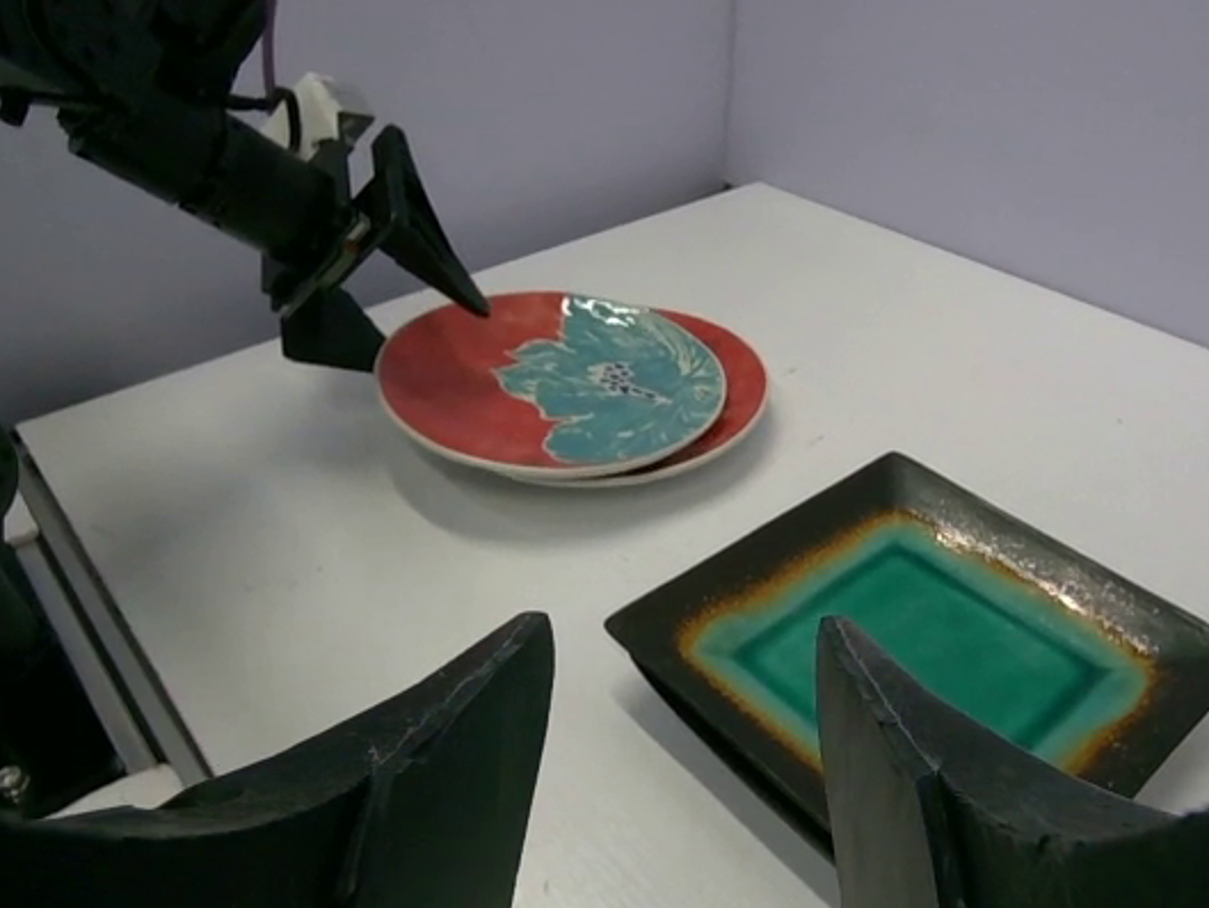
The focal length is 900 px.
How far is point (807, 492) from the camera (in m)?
0.532
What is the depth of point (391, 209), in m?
0.473
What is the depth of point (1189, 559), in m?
0.489
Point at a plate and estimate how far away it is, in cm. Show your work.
Pixel: (565, 385)
Opposite edges: (380, 385), (723, 385)
Size in pixels = 723 - 380 = 343 px
Actual size ≈ 20.9 cm
Depth = focal length · actual size / size in pixels = 900 · 20.9 / 343 = 54.8 cm
